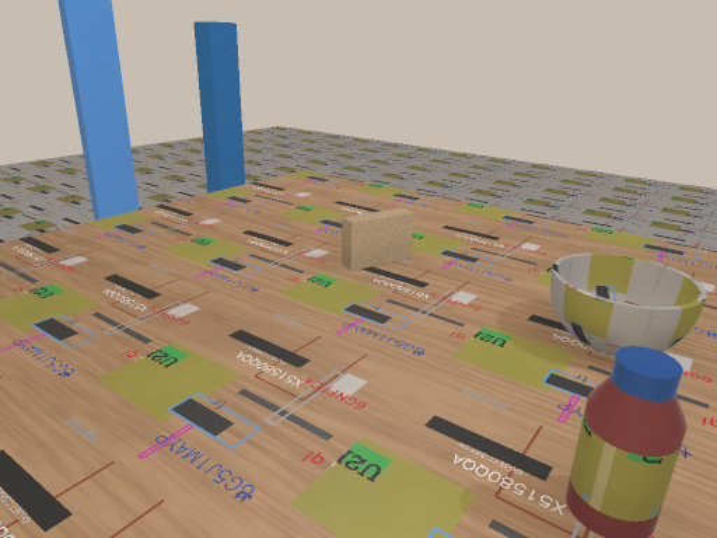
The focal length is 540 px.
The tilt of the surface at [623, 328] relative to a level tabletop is 80°.
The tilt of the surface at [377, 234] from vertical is 0°.
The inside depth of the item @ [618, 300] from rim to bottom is 0.051 m.
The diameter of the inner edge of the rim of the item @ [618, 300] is 0.110 m.
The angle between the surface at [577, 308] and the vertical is 7°.
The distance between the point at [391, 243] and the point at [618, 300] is 0.245 m.
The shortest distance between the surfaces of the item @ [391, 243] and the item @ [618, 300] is 0.185 m.
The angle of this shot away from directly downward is 67°.
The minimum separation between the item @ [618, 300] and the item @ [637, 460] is 0.129 m.
